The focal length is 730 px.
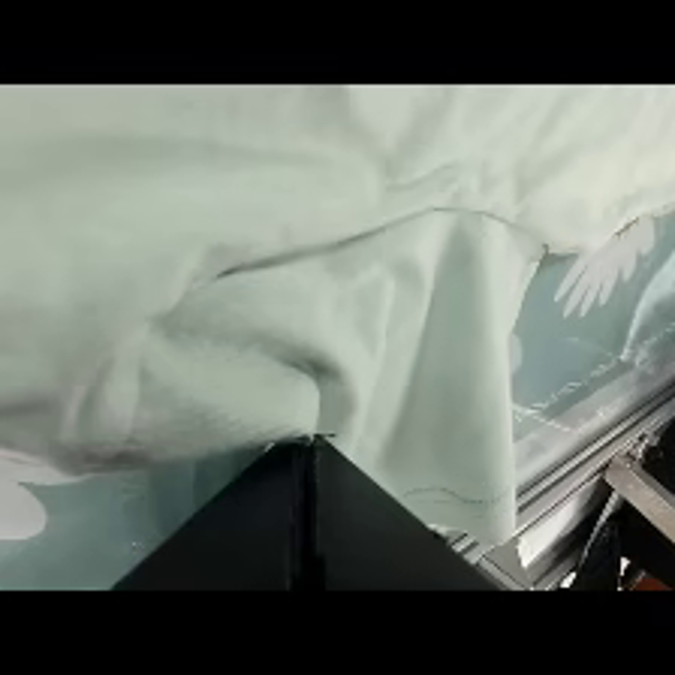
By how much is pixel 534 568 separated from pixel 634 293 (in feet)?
0.806

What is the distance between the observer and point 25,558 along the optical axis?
175 millimetres

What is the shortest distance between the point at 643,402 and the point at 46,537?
47.0cm

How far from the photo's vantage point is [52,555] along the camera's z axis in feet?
0.594

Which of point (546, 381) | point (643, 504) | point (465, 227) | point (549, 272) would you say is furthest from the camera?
point (643, 504)

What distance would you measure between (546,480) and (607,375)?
0.074 metres

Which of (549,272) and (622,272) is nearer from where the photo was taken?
(549,272)

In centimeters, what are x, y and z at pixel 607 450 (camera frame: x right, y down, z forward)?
(19.9, 6.9, 49.3)

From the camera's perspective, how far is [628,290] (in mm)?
388

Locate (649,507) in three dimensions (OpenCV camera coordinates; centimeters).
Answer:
(21.9, 10.4, 47.3)

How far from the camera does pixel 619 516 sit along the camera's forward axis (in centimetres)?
56.0

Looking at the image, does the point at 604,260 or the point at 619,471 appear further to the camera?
the point at 619,471

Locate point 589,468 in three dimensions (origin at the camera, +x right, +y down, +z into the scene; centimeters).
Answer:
(18.0, 7.9, 47.5)

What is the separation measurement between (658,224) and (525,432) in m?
0.127

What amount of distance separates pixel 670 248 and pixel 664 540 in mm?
239

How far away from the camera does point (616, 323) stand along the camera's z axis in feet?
1.320

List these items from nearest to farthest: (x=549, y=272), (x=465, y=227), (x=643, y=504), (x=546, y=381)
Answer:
(x=465, y=227), (x=549, y=272), (x=546, y=381), (x=643, y=504)

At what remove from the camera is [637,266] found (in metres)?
0.379

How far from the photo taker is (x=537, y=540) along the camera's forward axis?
0.515 m

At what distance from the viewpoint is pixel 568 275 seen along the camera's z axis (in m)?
0.321

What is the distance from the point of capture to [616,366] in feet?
1.456

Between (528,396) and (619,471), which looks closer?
(528,396)

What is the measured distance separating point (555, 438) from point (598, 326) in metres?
0.078
